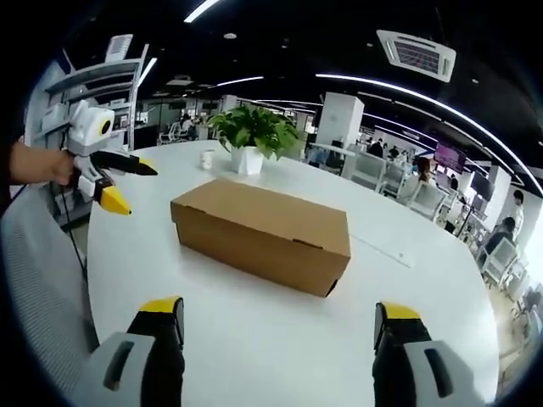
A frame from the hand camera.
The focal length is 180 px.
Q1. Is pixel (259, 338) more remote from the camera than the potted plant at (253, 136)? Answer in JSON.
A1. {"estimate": false}

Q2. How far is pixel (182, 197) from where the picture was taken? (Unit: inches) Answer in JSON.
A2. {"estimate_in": 11.1}

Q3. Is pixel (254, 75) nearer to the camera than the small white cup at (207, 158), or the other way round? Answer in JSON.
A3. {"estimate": "small white cup at (207, 158)"}

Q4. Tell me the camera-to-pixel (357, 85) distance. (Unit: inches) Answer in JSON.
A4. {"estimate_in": 141.3}

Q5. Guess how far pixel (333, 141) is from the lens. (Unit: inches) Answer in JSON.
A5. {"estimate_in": 196.1}

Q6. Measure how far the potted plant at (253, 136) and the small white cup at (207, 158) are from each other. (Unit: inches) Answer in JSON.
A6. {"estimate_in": 9.7}

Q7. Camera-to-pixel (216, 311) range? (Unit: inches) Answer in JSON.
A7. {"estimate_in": 8.4}

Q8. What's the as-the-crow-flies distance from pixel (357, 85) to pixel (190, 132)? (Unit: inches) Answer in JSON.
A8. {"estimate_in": 204.1}

